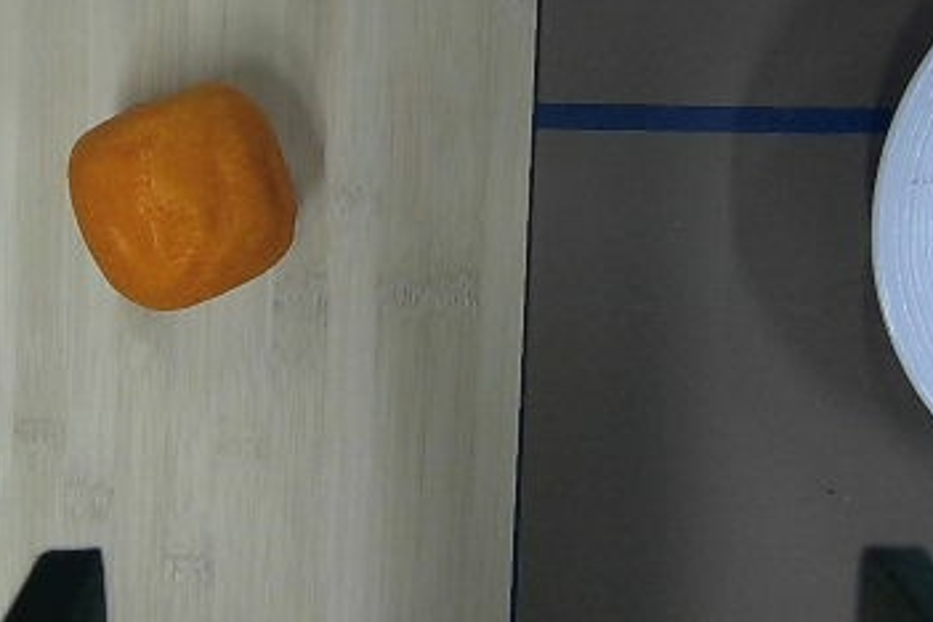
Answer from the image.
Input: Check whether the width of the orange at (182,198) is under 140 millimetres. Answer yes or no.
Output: yes
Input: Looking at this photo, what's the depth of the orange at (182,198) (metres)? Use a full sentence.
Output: The distance from the camera to the orange at (182,198) is 0.388 metres.
